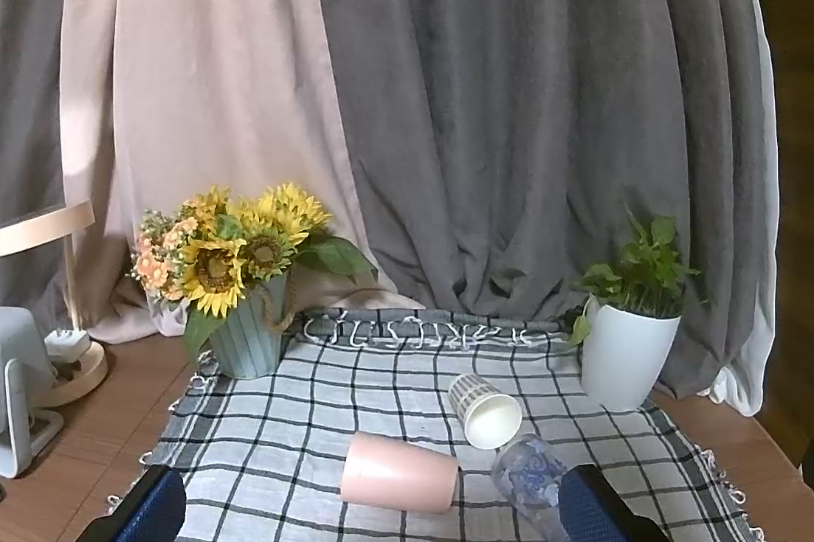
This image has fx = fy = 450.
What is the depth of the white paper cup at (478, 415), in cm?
52.6
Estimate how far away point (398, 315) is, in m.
0.757
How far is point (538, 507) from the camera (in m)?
0.381
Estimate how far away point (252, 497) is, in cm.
44.8
